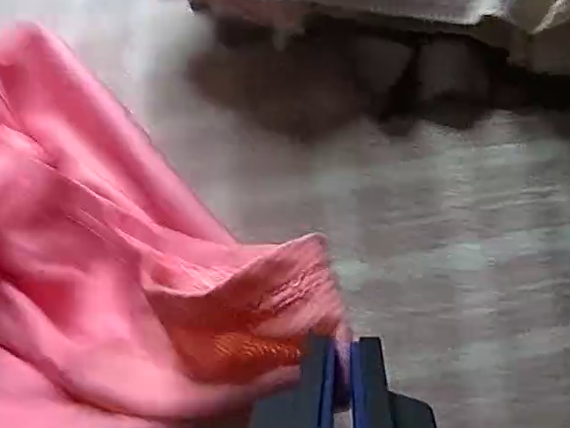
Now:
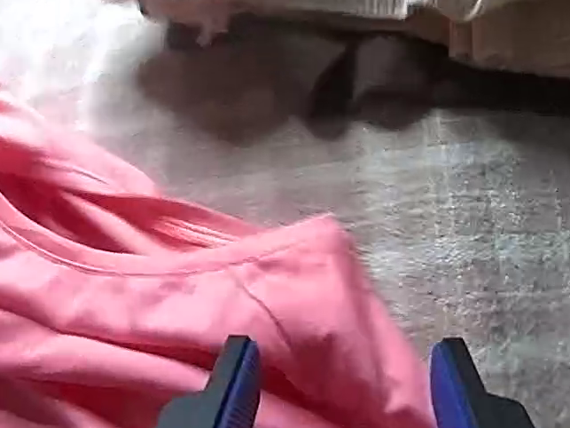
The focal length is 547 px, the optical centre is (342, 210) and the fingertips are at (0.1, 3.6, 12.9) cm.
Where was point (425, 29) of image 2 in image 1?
[488, 34]
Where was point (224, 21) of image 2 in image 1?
[300, 22]
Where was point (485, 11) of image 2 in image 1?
[553, 25]
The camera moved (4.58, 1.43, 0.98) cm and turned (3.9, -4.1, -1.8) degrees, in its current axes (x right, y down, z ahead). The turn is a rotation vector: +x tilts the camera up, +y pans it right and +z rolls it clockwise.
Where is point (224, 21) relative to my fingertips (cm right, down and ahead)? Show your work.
In image 1: (300, 22)
Lens distortion: large, but it mostly cancels out here
Without the rotation = (300, 22) rotated by (-3.9, 4.1, 1.8) degrees = (345, 63)
Parallax in x = 345 - 224 = 121 px
Pixels from centre = 345 - 342 = 3 px
Depth = (focal length · move right - pixels from centre · move ahead) / parallax = (547 · 4.58 - 3 · 0.98) / 121 = (2505.26 - 2.94) / 121 = 2502.32 / 121 = 20.7 cm
Right of the camera ≈ -4.7 cm
Down from the camera ≈ -7.6 cm
From the fingertips = (right, down, depth) - fingertips = (-4.7, -7.6, 20.7) - (0.1, 3.6, 12.9) = (-4.8, -11.2, 7.8) cm
Would the fingertips close on that exact spot? no
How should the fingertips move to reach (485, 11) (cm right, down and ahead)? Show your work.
In image 1: (553, 25)
Lens distortion: too large to triangulate
Depth ≈ 17.6 cm
Right of the camera ≈ 5.0 cm
Down from the camera ≈ -6.9 cm
From the fingertips = (right, down, depth) - fingertips = (5.0, -6.9, 17.6) - (0.1, 3.6, 12.9) = (4.9, -10.5, 4.7) cm
Would the fingertips close on that exact spot? no
